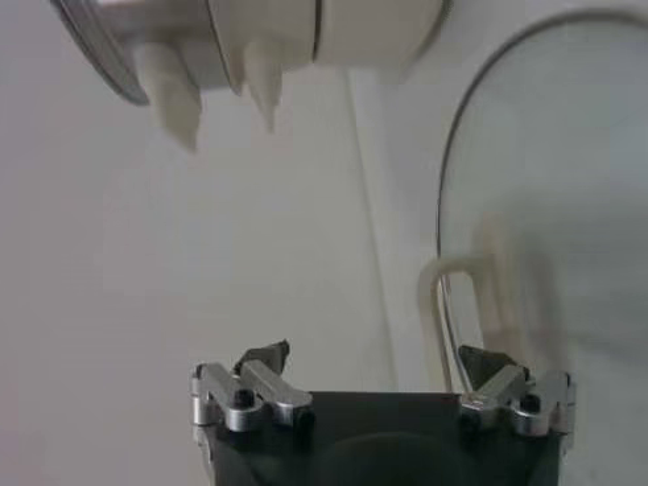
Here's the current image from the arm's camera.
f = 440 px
Q1. Tell me the distance between the camera and the spot at pixel <230, 300>. Roughly is fine.
A1. approx. 609 mm

Q2. depth of the spot at pixel <529, 234>
Roughly is fine.
A2. approx. 234 mm

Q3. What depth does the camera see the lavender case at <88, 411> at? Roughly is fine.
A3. This image doesn't seem to have a lavender case in it.

